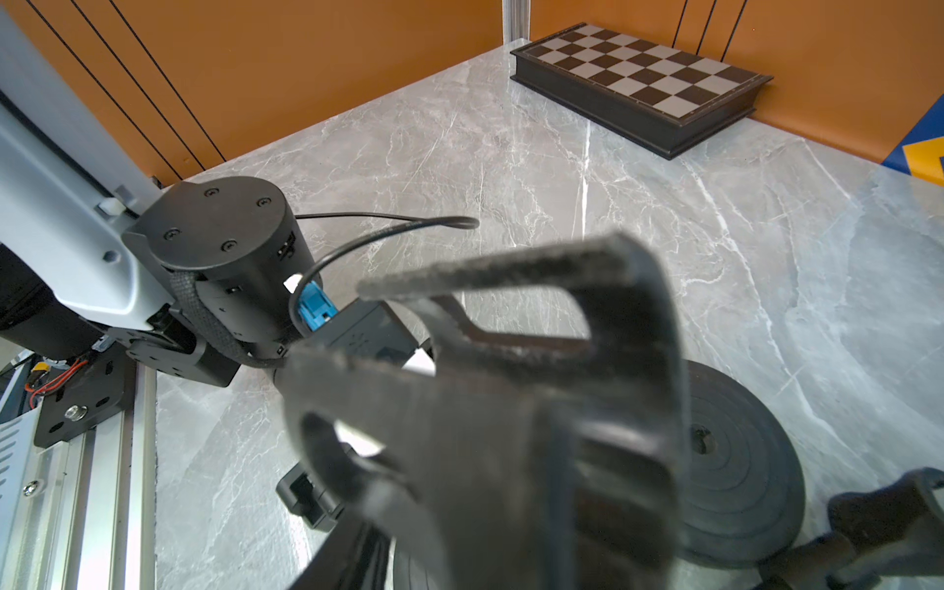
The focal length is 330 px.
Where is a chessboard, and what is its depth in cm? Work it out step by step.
Pixel: (601, 70)
Opposite edges: (516, 57), (733, 121)
Size in pixels = sqrt((733 - 516)^2 + (121 - 57)^2) = 226 px
True size ≈ 31.5 cm
Distance = focal length * true size / size in pixels = 330 * 31.5 / 226 = 46.0 cm
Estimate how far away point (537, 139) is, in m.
0.45
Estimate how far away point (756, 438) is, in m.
0.19
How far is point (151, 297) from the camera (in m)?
0.17
